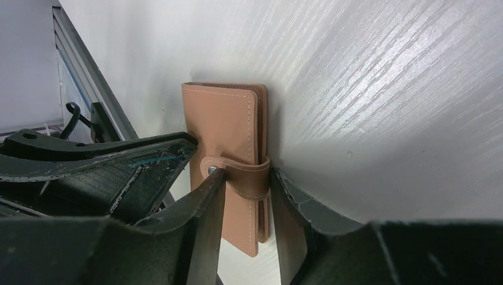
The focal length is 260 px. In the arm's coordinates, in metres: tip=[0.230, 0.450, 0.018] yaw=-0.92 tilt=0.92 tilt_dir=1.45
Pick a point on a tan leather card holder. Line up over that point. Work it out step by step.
Tan leather card holder: at (226, 107)
Where the gripper would land: (247, 172)
Error right in the image ≈ -0.014 m
Error up in the image ≈ 0.037 m
Image right, in the arm's axes = (cos(yaw), sin(yaw)) = (cos(-0.92), sin(-0.92)) = (0.606, -0.796)
Image up, in the arm's axes = (-sin(yaw), cos(yaw)) = (0.796, 0.606)
Move = error right · image right + error up · image up = -0.014 · (0.606, -0.796) + 0.037 · (0.796, 0.606) = (0.021, 0.034) m
Target = tip + move = (0.230, 0.450) + (0.021, 0.034) = (0.251, 0.484) m
Distance to move = √(0.021² + 0.034²) = 0.040 m
Lined up before moving (within 0.02 m)? 0.040 ≥ 0.02, so no
